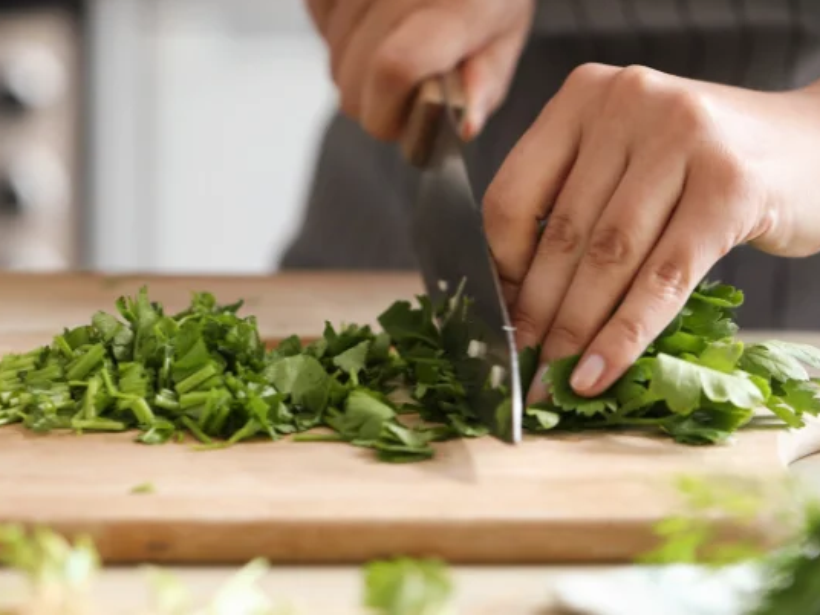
Input: What distance is the surface at column 621, row 39 from the camera at? Roughly is fine.
Output: The depth is 0.89 m.
Input: Need the closer of the green herb pile @ column 367, row 383 and the knife handle @ column 432, row 115 to the camera.
Output: The green herb pile is closer to the camera.
Input: What's the distance from my viewpoint to the kitchen knife? Roughly is fine.
Output: I'd estimate 0.67 m.
Input: Which has the larger distance to the camera, the surface at column 392, row 514 or the surface at column 672, row 19?
Output: It's the surface at column 672, row 19.
Input: does the surface at column 652, row 37 sit further than 0.51 m away from the lens
Output: Yep.
